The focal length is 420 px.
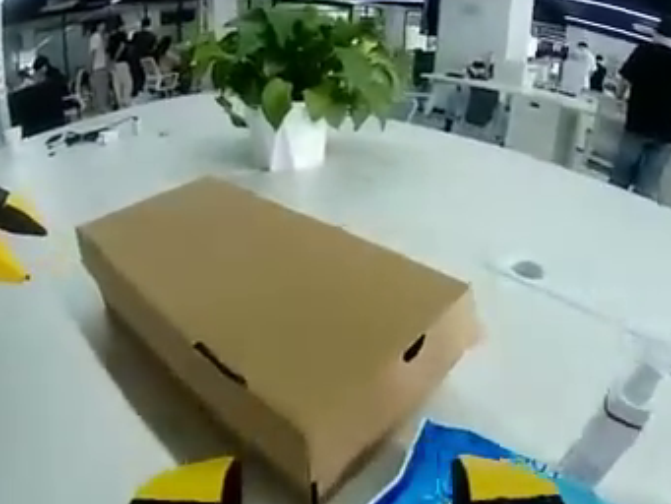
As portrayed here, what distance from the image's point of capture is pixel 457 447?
0.691ft

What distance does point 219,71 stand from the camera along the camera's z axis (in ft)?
2.005

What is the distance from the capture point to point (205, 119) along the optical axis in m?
1.199

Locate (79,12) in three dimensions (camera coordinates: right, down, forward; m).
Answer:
(-3.753, -3.597, 4.498)

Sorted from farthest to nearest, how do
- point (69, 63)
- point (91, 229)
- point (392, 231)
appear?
point (69, 63)
point (392, 231)
point (91, 229)

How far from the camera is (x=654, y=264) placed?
487 millimetres

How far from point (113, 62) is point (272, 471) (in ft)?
19.520

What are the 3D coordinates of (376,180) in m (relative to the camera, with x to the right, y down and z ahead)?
(0.070, -0.124, 0.703)

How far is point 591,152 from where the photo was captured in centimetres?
251.1

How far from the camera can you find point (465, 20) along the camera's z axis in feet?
15.016

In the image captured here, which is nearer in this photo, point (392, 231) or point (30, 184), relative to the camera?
point (392, 231)

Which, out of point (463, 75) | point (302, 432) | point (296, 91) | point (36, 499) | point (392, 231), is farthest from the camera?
point (463, 75)

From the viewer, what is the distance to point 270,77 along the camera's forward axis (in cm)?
60.1

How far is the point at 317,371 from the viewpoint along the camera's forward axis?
189mm

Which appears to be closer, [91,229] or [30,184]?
[91,229]

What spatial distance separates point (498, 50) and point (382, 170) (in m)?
4.865

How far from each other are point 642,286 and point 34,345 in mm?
702

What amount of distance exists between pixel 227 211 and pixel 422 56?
5580 mm

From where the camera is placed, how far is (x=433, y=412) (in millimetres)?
277

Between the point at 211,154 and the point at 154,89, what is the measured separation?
497.1cm

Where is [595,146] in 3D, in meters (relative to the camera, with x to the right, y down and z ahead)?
(1.835, -0.784, 2.472)

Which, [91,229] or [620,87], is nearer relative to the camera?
[91,229]

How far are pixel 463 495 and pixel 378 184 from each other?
2.062 ft
